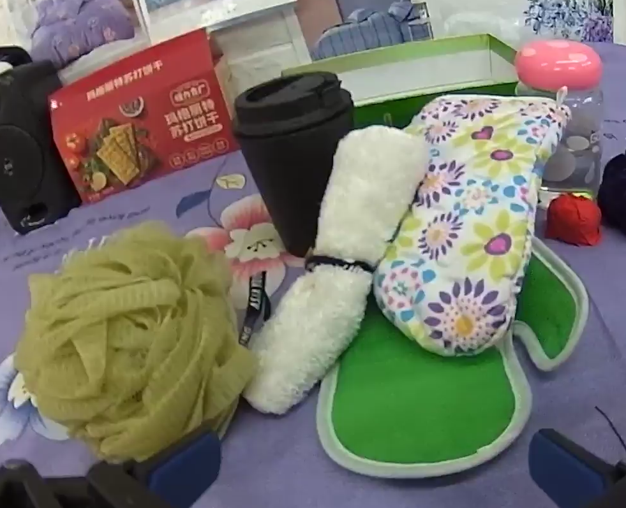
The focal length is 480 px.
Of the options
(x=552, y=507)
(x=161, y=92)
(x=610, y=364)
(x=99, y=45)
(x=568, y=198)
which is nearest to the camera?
(x=552, y=507)

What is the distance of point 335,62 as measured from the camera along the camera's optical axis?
58.1 cm

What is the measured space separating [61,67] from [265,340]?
2.001ft

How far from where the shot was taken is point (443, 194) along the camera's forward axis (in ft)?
0.81

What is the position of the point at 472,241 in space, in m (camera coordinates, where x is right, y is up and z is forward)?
(0.075, 0.007, 0.216)

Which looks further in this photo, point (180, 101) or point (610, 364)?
point (180, 101)

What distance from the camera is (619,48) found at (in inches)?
22.37

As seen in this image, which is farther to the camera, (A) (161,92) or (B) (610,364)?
(A) (161,92)

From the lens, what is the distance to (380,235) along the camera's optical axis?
253 mm

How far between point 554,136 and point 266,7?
1.497 feet

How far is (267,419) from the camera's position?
0.23 meters

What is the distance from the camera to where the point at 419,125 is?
1.059 ft

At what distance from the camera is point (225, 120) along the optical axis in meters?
0.55

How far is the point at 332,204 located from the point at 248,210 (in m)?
0.19

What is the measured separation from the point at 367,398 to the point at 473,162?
13.8 cm

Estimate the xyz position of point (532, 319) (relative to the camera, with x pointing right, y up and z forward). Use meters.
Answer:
(0.110, -0.032, 0.220)

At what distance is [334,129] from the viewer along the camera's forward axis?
0.30 meters

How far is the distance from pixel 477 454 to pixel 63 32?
72.9 centimetres

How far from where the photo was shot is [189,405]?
0.641 ft

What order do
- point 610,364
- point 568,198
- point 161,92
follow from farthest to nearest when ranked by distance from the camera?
point 161,92 → point 568,198 → point 610,364

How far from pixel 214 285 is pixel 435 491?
14.4cm

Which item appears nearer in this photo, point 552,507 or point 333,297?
point 552,507

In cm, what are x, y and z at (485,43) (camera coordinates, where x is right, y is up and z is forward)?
(21.3, 28.3, 55.1)
